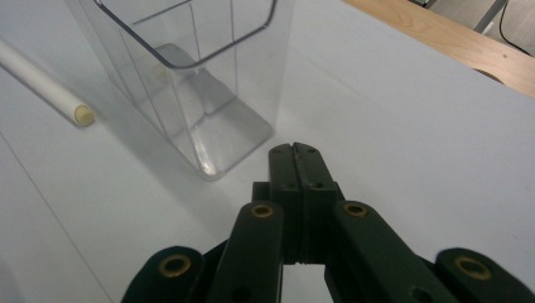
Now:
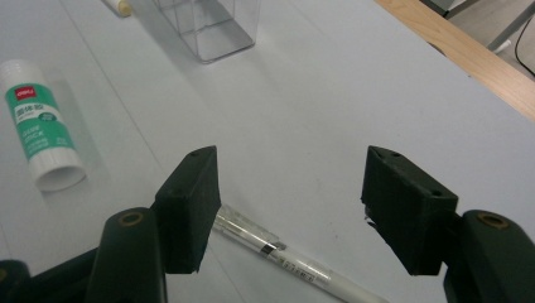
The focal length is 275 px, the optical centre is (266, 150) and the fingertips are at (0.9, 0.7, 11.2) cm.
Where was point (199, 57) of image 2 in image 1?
[204, 171]
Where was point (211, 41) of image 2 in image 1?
[215, 139]
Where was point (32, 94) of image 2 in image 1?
out of view
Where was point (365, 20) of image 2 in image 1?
[401, 60]
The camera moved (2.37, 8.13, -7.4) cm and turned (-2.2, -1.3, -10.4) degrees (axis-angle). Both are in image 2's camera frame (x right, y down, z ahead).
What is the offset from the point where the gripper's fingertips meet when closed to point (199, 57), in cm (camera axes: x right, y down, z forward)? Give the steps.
In image 1: (204, 171)
Lens distortion: small
Without the rotation = (204, 171) rotated by (2.2, 1.3, 10.4) degrees = (209, 149)
Parallax in y = 149 - 57 = 92 px
Pixels from centre = 149 - 150 = -1 px
Depth = (focal length * move down - pixels from centre * move ahead) / parallax = (275 * 8.13 - (-1) * (-7.4)) / 92 = (2235.75 - 7.4) / 92 = 2228.35 / 92 = 24.2 cm
Right of the camera = (x - centre x) * depth / focal length = (199 - 266) * 24.2 / 275 = -5.9 cm
Down from the camera = (y - centre y) * depth / focal length = (57 - 150) * 24.2 / 275 = -8.2 cm
Offset = (right, down, depth) - fingertips = (-5.9, -8.2, 24.2) - (0.9, 0.7, 11.2) = (-6.8, -8.9, 13.0) cm
If I closed now, would that point be between the fingertips? no
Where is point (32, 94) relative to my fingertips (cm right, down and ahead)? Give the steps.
In image 1: out of view, so can't triangulate
Estimated depth ~ 17.5 cm
Right of the camera ~ -15.1 cm
Down from the camera ~ -3.7 cm
Offset = (right, down, depth) - fingertips = (-15.1, -3.7, 17.5) - (0.9, 0.7, 11.2) = (-16.0, -4.4, 6.3) cm
If I closed now, would that point be between the fingertips? no
